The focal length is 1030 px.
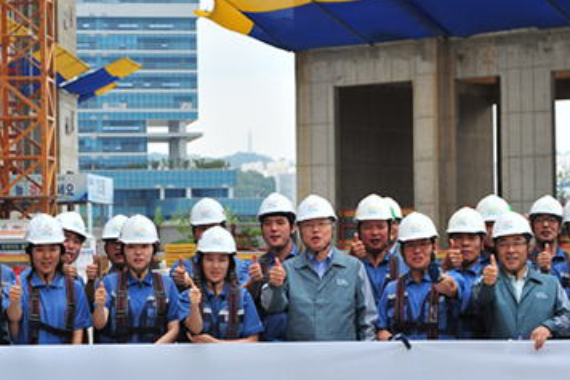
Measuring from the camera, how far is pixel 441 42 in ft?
123

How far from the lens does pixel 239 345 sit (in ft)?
22.5

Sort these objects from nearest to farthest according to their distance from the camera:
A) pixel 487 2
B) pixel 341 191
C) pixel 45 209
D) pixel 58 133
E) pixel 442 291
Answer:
1. pixel 442 291
2. pixel 487 2
3. pixel 341 191
4. pixel 45 209
5. pixel 58 133

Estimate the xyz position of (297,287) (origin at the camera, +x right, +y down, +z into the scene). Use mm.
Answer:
(87, 705, 7447)

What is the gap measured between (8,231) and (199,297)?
117 feet

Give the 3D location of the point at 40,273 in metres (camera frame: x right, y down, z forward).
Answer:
(-1.85, 0.63, 7.78)

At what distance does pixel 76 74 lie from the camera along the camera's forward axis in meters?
67.2

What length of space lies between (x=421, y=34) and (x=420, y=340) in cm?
3079

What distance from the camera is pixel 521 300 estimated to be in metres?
7.31

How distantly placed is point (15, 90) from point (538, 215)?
49677 mm

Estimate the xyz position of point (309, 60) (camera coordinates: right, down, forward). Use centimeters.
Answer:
(94, -490, 3946)

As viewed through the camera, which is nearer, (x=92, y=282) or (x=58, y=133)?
(x=92, y=282)

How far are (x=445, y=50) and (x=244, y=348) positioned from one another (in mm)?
31848

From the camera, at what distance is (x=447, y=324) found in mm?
7666

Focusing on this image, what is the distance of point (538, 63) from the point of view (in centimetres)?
3565

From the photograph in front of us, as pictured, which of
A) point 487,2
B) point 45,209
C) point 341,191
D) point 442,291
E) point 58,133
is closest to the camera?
point 442,291

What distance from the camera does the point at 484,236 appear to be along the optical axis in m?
8.43

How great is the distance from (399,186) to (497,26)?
34.2ft

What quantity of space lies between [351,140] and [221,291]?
1311 inches

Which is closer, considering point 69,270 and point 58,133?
point 69,270

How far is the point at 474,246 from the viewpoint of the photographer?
318 inches

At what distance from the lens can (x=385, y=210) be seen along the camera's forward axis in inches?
334
